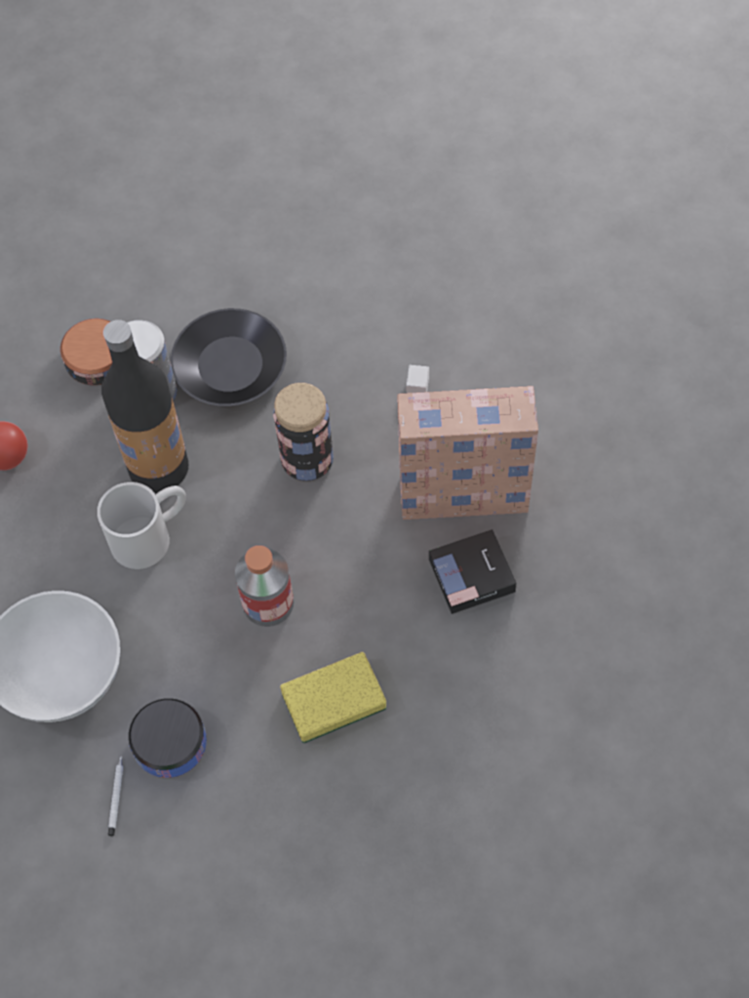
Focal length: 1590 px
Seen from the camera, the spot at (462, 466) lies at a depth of 1.83 metres.
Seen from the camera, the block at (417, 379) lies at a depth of 2.00 metres.
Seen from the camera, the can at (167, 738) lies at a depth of 1.78 metres.
